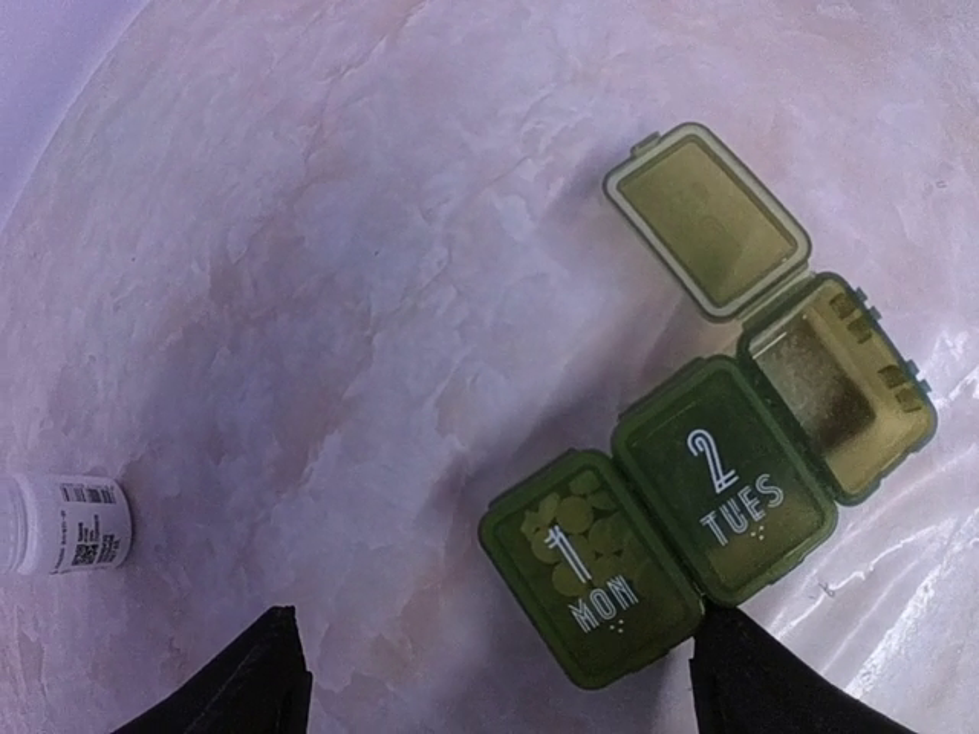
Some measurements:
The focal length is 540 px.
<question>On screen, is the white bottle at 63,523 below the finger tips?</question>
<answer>No.</answer>
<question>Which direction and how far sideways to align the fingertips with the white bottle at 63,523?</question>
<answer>Taken left-right from the claw, the white bottle at 63,523 is located 12.9 cm to the left.</answer>
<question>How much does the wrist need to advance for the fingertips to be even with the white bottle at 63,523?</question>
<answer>Moving straight along its axis, the tool tip reaches the level of the white bottle at 63,523 after 2.7 cm.</answer>
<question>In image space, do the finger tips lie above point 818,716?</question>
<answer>Yes.</answer>
